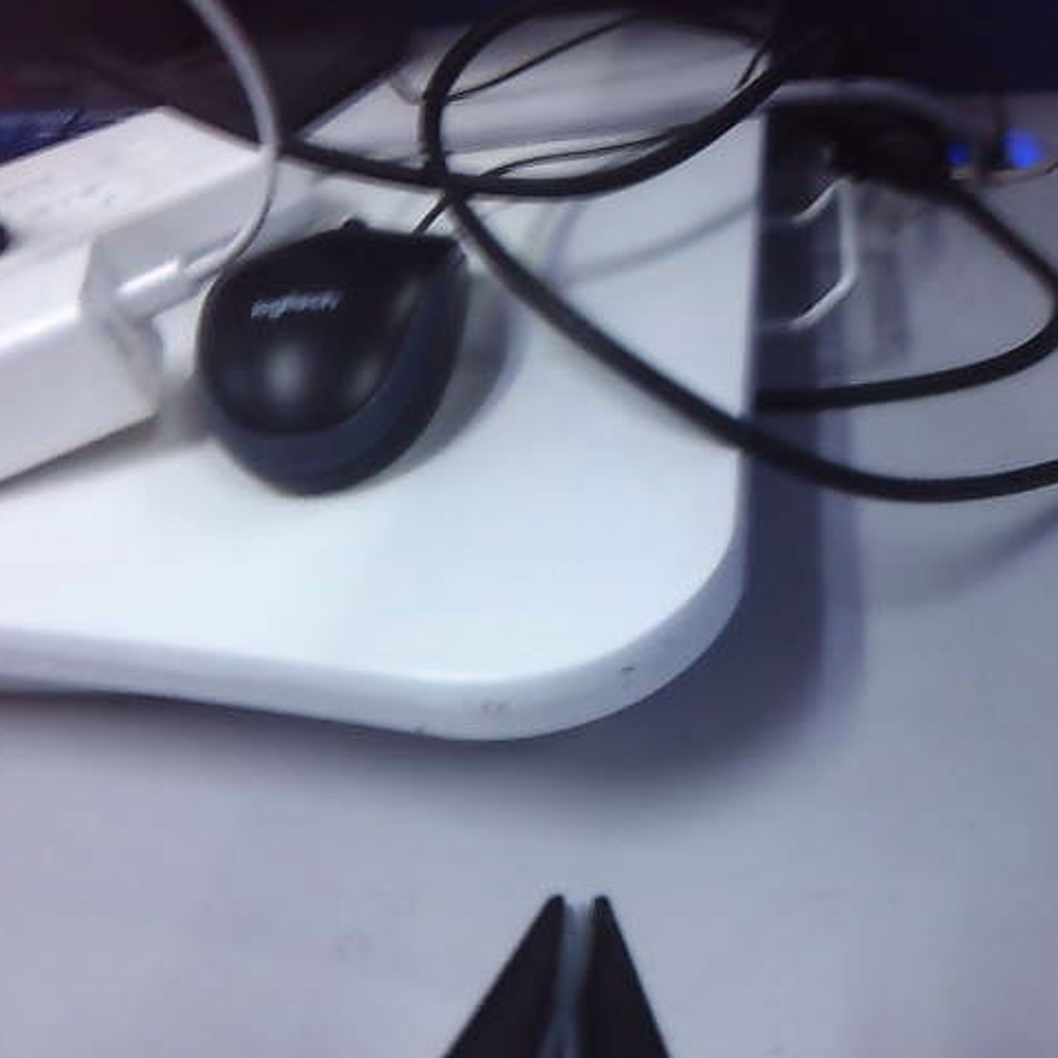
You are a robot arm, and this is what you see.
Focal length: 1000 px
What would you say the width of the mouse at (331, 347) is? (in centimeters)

6.8 centimeters wide.

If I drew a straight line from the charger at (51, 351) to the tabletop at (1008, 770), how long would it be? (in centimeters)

That's roughly 23.6 centimeters.

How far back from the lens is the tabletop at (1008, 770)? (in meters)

Roughly 0.228 meters from the viewpoint.

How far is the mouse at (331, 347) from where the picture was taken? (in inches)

9.0 inches from the camera.

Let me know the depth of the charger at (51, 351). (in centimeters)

22.7 centimeters or so.

